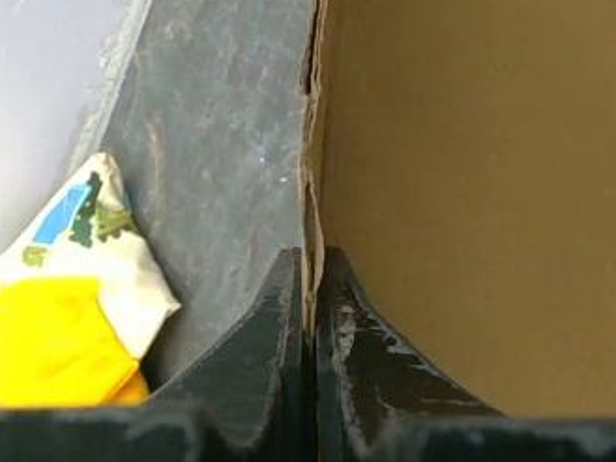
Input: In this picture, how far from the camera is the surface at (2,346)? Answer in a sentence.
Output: I'd say 55.3 cm.
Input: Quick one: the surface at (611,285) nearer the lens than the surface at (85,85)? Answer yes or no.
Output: Yes
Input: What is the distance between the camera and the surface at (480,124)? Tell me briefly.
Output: 17.7 cm from the camera.
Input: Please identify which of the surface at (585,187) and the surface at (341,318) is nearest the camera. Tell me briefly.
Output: Looks like the surface at (341,318).
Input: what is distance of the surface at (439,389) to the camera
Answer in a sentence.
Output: Its depth is about 8.0 cm.
